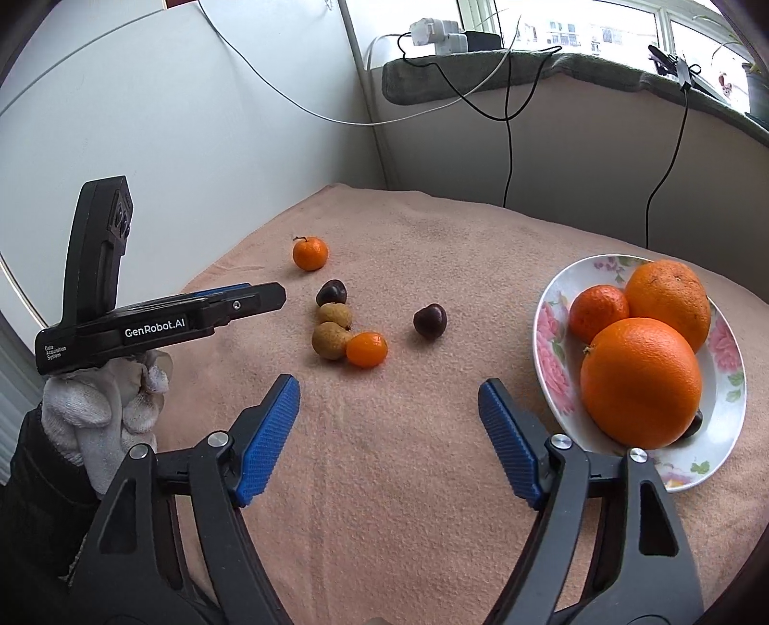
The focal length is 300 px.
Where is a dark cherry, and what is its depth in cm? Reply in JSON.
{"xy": [332, 292], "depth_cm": 24.1}
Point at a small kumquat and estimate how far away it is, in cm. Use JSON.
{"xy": [367, 349], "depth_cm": 19.2}
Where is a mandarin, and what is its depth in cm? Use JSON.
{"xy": [599, 313], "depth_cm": 13.6}
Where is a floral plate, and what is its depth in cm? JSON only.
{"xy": [548, 346], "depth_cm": 15.0}
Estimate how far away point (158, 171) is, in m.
0.245
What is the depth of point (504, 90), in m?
0.310
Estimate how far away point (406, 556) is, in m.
0.106
